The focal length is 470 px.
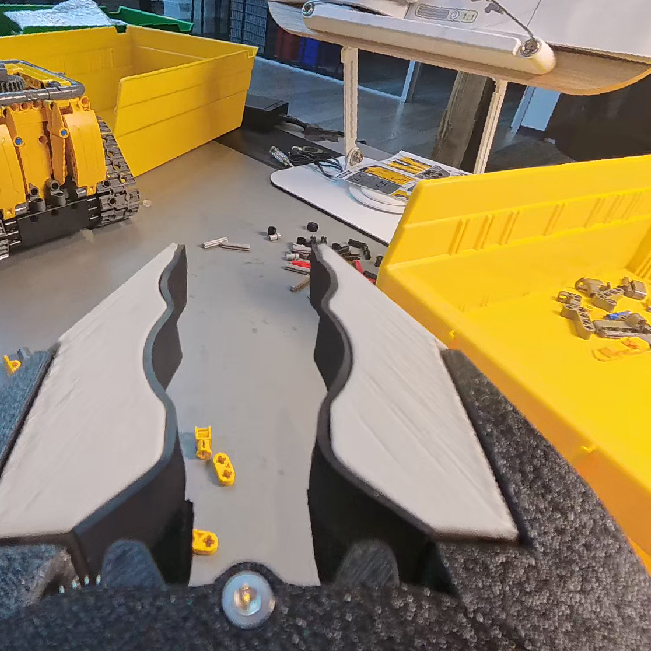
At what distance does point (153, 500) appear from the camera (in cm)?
6.8

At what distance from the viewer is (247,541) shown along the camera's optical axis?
0.200 metres

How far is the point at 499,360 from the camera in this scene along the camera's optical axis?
241mm

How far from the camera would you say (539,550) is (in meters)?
0.067

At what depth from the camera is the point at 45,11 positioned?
25.19 inches

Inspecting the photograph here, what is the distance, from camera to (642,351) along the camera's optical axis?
353 millimetres

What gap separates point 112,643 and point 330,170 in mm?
542

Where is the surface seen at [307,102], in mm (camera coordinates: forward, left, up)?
(3618, 170, 1772)

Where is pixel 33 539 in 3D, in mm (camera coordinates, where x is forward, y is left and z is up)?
(58, 38, -28)

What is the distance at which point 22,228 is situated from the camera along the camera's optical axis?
11.81 inches

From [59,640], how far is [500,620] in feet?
0.158

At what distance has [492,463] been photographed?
0.077 metres

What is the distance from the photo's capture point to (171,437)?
0.240 feet

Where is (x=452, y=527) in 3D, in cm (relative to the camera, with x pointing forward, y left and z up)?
(6.8, -1.6, -2.6)
